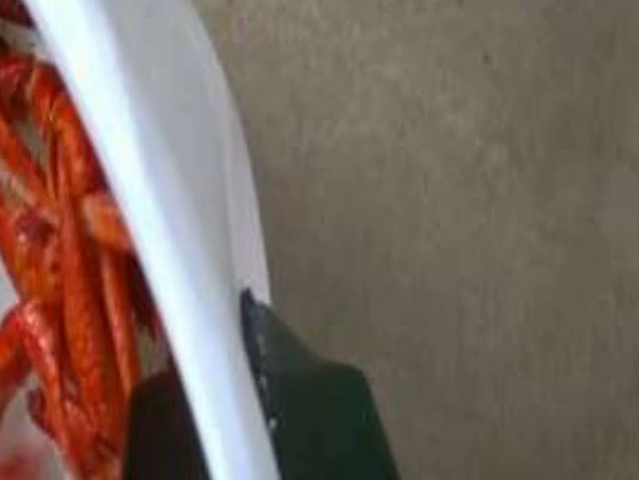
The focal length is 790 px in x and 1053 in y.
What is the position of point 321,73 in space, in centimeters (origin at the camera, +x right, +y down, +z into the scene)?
(-0.1, -11.3, 74.1)

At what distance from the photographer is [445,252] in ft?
2.362

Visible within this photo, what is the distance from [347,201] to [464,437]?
190mm

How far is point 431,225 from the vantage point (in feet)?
2.370

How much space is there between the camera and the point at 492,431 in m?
0.723

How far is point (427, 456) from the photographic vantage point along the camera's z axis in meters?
0.743

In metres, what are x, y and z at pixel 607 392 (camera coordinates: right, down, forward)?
(0.229, 0.095, 0.690)

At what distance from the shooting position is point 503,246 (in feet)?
2.312

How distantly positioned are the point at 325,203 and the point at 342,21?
124mm

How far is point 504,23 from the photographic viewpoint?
68.7 cm

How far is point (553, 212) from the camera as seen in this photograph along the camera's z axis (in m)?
0.689

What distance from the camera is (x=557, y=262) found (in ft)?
2.270

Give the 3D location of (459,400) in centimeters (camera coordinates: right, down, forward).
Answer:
(12.1, 10.9, 72.9)

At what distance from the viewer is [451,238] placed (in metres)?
0.717
